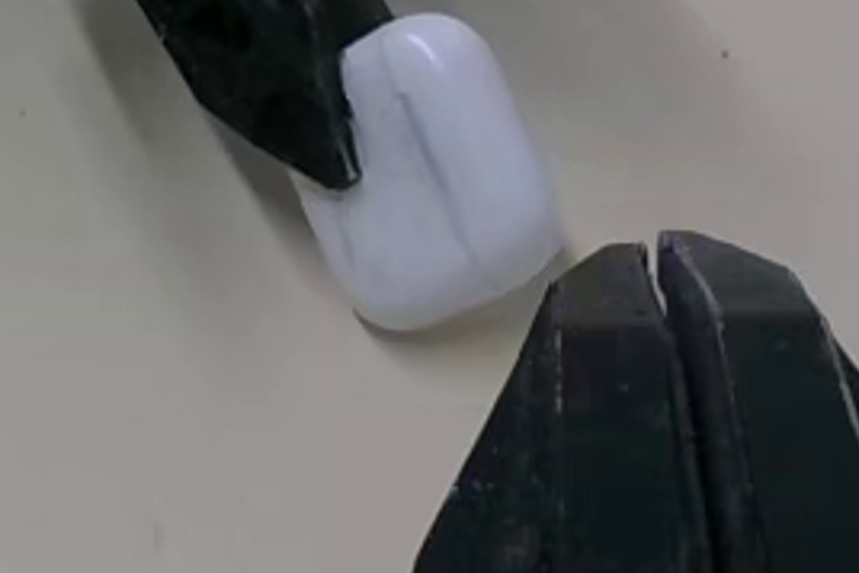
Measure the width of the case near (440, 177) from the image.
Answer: 42 millimeters
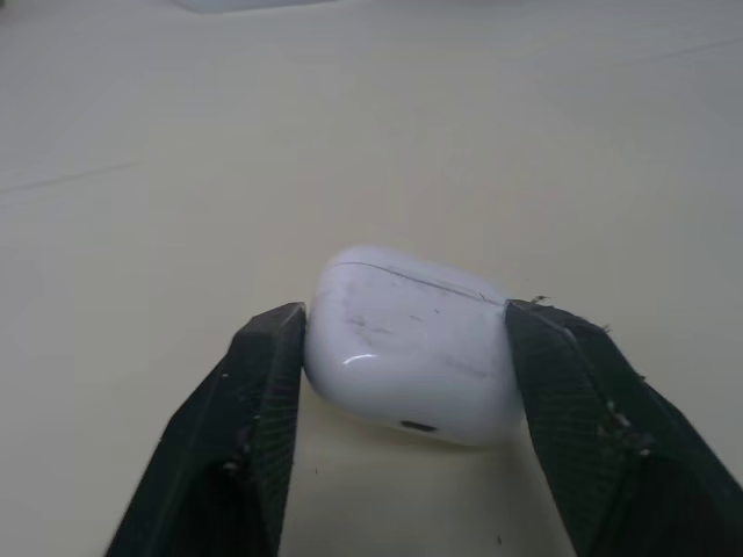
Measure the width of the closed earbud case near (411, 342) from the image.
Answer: 43 millimeters
